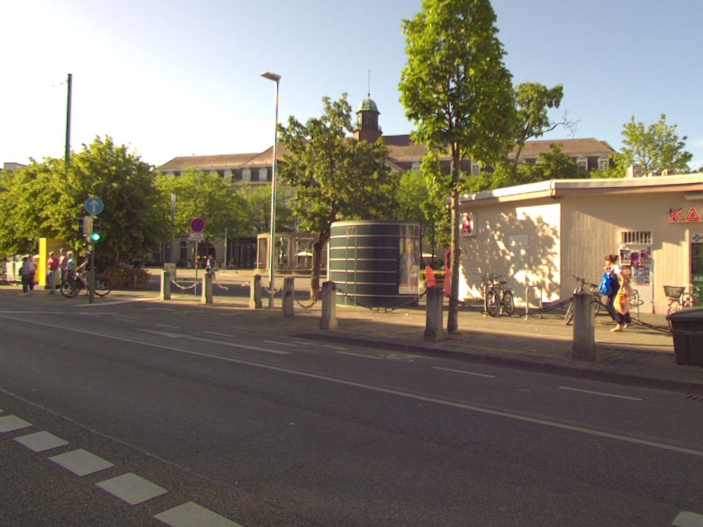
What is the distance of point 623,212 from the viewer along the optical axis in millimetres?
17720

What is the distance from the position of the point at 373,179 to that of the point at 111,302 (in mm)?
11770

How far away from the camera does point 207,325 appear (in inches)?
619

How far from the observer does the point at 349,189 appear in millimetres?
22161

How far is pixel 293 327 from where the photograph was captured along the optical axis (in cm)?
1456

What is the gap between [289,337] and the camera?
13.1m

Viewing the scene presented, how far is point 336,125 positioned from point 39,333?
46.6 ft

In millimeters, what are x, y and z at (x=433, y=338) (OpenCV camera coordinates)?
(1539, 1357, 10931)

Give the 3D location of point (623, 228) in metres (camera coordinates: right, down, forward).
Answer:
(8.33, -1.04, 17.72)

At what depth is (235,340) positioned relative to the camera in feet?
41.3

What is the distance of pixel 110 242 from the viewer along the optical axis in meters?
28.7

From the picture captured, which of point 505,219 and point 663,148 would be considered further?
point 663,148

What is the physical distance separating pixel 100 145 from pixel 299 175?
12.2 m

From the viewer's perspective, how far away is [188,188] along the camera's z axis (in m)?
80.2

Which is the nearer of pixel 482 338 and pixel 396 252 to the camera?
pixel 482 338

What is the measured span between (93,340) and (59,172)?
81.0ft

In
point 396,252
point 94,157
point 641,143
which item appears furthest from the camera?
point 641,143

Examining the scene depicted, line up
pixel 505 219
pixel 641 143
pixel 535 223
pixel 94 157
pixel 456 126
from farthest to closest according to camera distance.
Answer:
pixel 641 143 > pixel 94 157 > pixel 505 219 > pixel 535 223 > pixel 456 126

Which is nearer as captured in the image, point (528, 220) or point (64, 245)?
point (528, 220)

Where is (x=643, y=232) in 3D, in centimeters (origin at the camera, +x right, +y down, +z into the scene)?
(885, -91, 1744)

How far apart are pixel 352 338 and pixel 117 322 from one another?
7559 millimetres

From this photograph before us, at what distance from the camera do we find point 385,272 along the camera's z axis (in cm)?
1822

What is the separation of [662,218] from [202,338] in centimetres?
1356
